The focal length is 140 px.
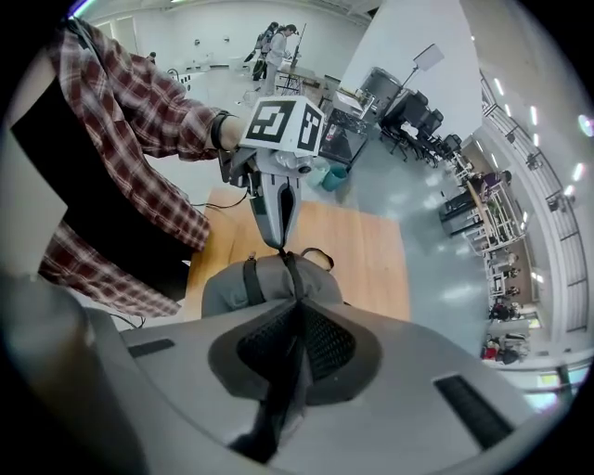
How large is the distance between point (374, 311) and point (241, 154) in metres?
0.706

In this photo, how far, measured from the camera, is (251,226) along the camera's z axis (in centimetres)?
53.3

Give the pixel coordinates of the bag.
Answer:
(270, 277)

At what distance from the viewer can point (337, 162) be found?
5.151ft

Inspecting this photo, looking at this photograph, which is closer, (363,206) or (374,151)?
(363,206)

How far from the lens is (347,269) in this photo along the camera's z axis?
56.6cm

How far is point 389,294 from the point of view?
57.3 centimetres

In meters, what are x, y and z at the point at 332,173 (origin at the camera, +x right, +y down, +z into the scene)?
(0.398, -0.719, 1.608)

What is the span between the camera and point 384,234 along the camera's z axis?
686mm

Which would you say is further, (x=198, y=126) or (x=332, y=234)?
(x=332, y=234)

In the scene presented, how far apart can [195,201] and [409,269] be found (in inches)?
105.19

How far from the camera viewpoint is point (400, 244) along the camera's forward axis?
2.274 feet

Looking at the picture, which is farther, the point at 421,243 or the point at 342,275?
the point at 421,243

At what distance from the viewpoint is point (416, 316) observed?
1.313m

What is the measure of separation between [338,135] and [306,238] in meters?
1.820

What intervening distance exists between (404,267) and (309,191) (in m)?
1.346

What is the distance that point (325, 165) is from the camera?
1.534 m

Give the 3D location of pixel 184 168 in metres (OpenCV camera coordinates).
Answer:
(-1.487, -0.830, 1.402)
